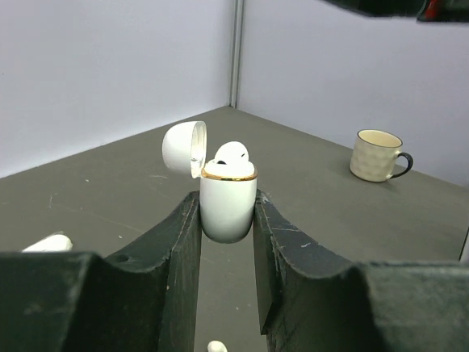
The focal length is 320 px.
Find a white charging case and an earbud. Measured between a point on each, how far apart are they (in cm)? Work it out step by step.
White charging case: pixel (227, 186), depth ≈ 11.5 cm
Earbud: pixel (232, 153), depth ≈ 12.7 cm
Difference across the image ≈ 1.2 cm
Depth difference = 12.7 − 11.5 = 1.2 cm
Total distance = √(difference across the image² + depth difference²) = √(1.2² + 1.2²) = 1.7 cm
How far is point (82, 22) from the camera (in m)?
0.650
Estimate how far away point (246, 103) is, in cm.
107.2
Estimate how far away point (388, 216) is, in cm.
56.2
